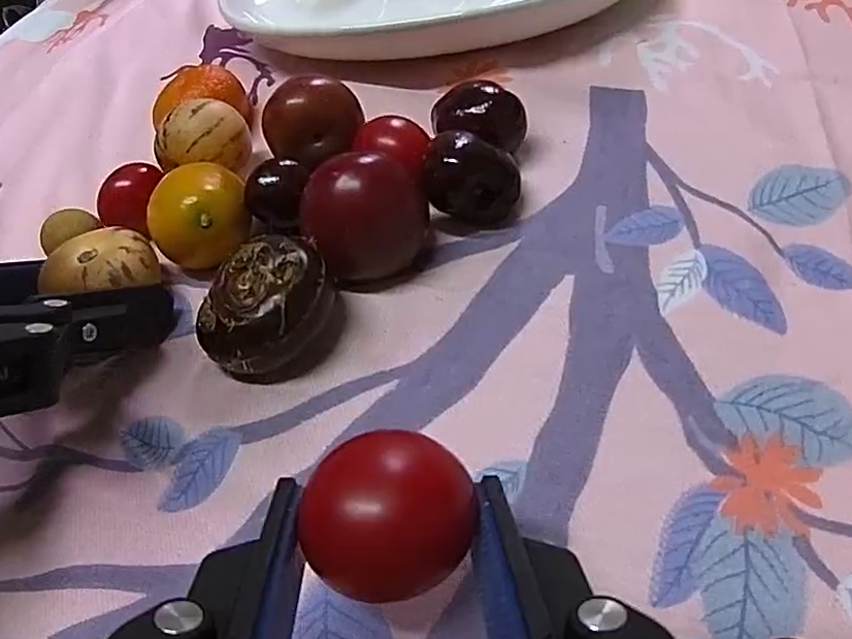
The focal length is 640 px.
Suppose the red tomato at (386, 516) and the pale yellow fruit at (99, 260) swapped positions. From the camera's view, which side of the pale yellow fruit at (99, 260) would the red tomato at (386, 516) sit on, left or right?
left
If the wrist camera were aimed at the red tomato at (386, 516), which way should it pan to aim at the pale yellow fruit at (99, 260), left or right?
left
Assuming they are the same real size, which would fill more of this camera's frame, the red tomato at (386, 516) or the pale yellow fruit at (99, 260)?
the red tomato
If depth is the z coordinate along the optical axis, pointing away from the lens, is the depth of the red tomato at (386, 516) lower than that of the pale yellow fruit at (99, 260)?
yes
